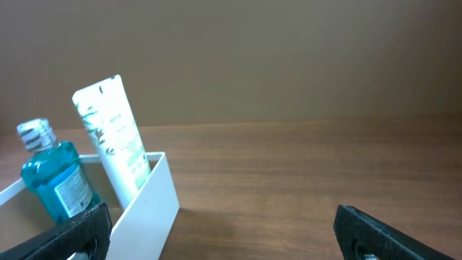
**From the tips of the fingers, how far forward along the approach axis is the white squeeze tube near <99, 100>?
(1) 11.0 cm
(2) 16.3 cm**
(2)

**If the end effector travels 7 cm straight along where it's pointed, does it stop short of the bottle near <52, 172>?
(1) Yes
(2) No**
(1)

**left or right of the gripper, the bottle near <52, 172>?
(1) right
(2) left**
(2)

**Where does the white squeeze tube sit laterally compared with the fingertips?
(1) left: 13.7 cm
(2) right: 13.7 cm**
(1)

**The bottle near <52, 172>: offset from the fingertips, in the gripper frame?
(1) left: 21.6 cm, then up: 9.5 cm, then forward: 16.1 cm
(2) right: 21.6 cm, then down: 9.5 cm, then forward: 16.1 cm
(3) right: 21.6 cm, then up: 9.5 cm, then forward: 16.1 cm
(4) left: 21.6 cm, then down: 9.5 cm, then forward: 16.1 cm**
(4)

